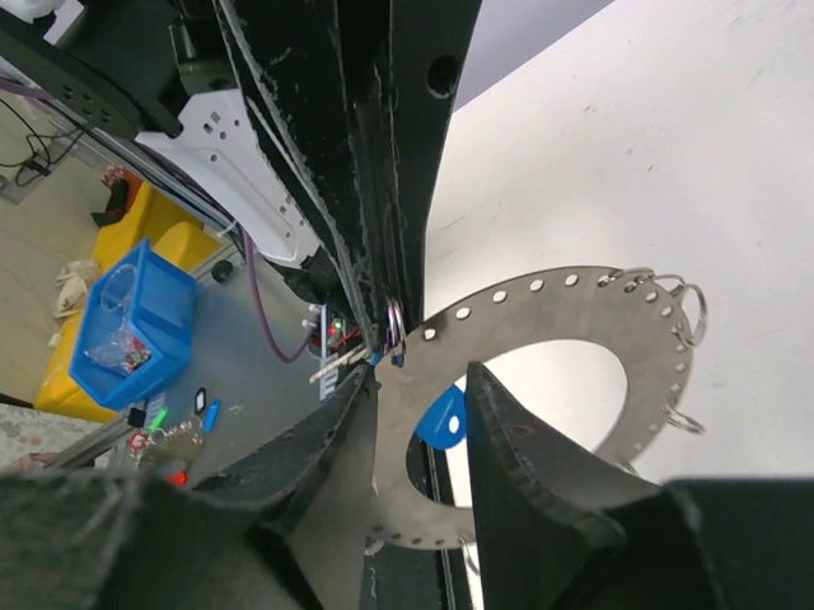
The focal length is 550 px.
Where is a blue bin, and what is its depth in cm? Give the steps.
Location: (145, 291)
Opposite edges: (79, 386), (189, 276)
Apparent span = sqrt((189 - 79)^2 + (386 - 276)^2) = 156 px
Real span: about 24.3 cm
Distance = focal length * real span / apparent span = 550 * 24.3 / 156 = 85.7 cm
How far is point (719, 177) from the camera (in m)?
0.471
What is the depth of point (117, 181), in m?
3.168
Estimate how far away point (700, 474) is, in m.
0.368
